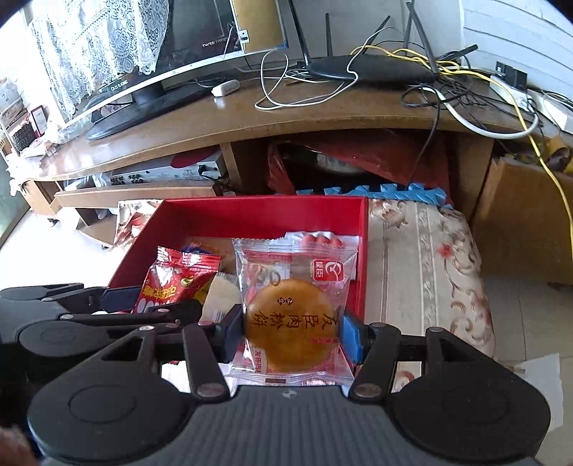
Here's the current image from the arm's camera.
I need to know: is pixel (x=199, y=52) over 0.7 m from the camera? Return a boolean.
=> False
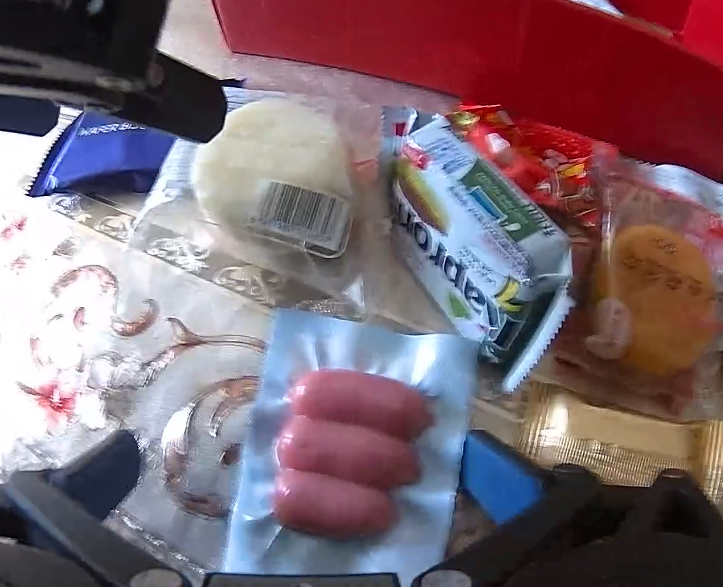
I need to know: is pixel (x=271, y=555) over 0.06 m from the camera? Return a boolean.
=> True
